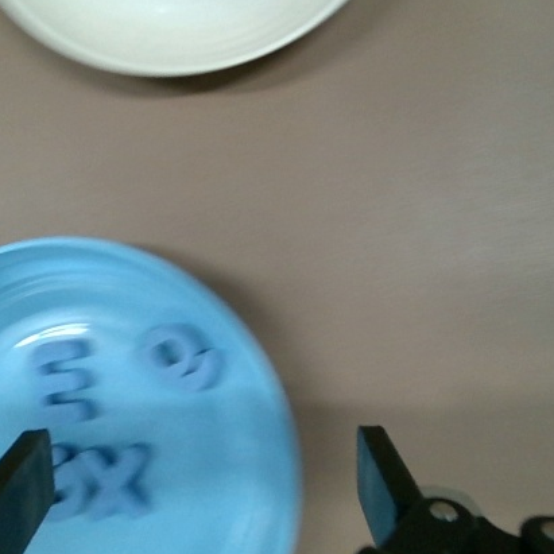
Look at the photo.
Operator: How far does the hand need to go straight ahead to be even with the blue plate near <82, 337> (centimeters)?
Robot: 8.1 cm
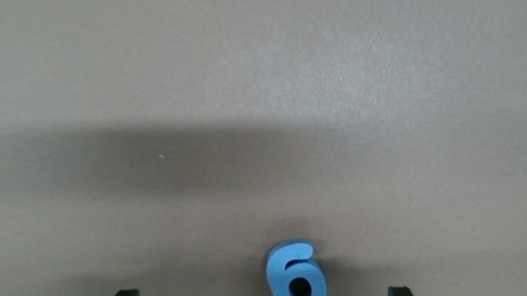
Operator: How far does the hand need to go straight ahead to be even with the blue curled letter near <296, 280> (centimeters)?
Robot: 2.6 cm
